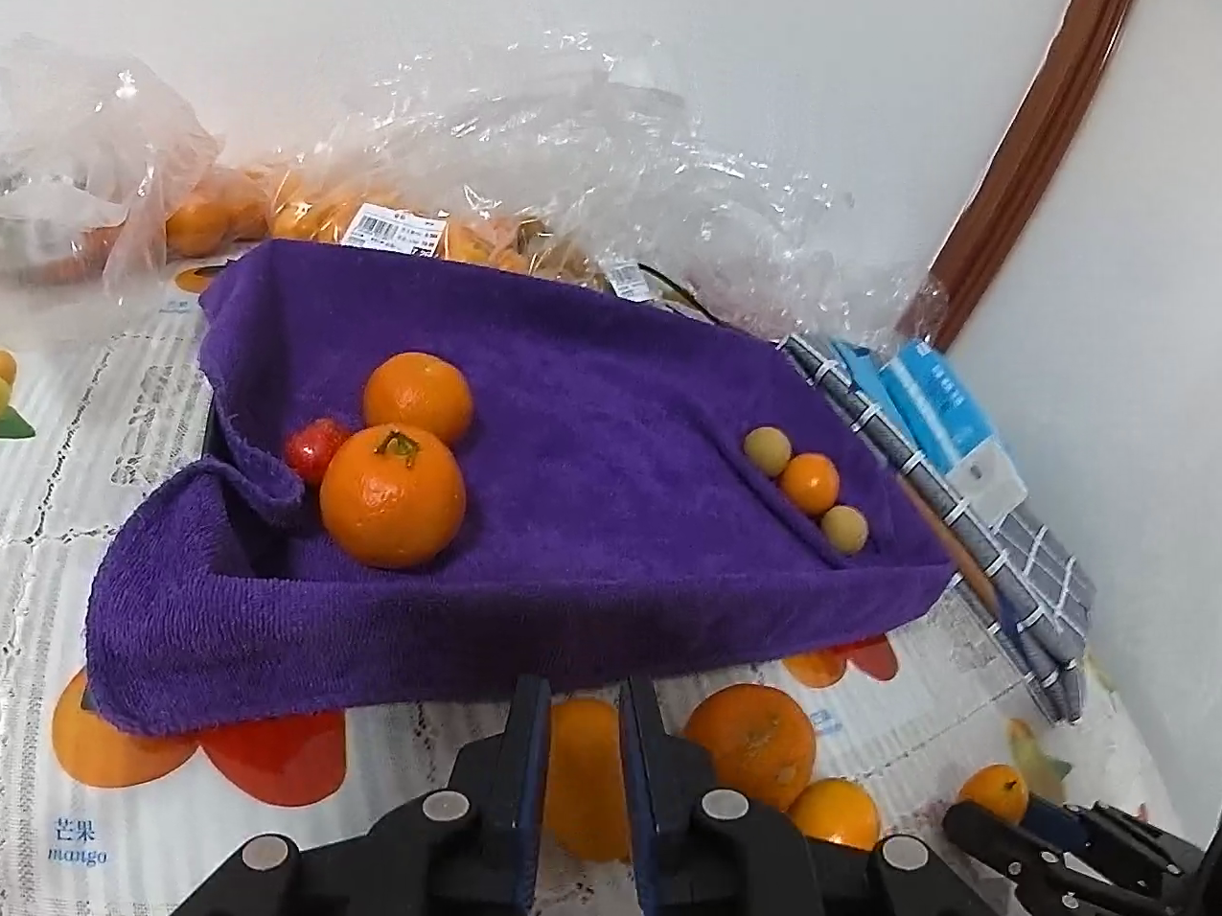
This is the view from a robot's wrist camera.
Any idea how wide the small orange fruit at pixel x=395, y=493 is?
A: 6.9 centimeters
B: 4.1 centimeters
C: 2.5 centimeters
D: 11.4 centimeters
B

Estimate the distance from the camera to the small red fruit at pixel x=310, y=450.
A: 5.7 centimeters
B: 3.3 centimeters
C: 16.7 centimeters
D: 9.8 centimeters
C

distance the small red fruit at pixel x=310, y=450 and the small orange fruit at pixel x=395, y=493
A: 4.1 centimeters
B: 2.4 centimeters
A

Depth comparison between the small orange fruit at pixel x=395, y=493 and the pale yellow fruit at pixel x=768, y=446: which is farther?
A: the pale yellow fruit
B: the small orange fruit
A

